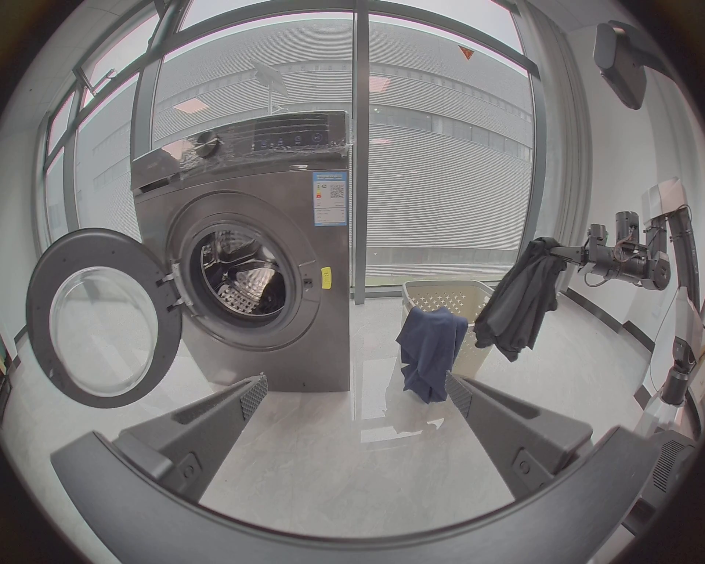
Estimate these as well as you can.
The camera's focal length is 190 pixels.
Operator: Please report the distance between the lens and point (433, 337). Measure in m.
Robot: About 0.486 m.
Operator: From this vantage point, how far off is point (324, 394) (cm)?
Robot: Its depth is about 64.0 cm.
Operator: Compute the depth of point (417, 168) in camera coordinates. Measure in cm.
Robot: About 100.7 cm.
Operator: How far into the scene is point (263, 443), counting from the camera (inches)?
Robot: Maybe 17.7 in.
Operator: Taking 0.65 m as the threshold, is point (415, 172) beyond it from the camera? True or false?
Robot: True
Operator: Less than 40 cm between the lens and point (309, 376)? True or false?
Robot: False
